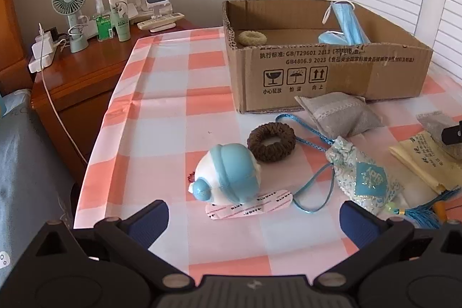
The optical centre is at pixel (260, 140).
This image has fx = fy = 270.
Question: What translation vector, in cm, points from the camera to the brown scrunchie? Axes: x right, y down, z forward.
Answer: (1.8, 1.1, 23.3)

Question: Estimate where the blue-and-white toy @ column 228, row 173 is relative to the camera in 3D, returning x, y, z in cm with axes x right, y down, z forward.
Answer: (-1.7, 2.2, 17.9)

